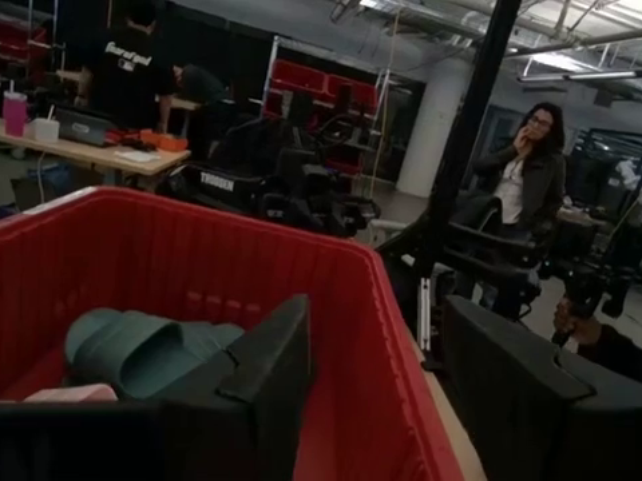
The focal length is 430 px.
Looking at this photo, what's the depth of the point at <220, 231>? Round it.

66 centimetres

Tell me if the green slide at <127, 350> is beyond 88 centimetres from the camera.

no

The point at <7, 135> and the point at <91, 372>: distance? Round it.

209 centimetres

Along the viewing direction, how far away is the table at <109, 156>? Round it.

216 centimetres

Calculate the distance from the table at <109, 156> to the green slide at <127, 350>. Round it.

192 centimetres

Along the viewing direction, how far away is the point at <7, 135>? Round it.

207 centimetres

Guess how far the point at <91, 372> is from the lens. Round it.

50 centimetres

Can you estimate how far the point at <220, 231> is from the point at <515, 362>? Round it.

62 centimetres

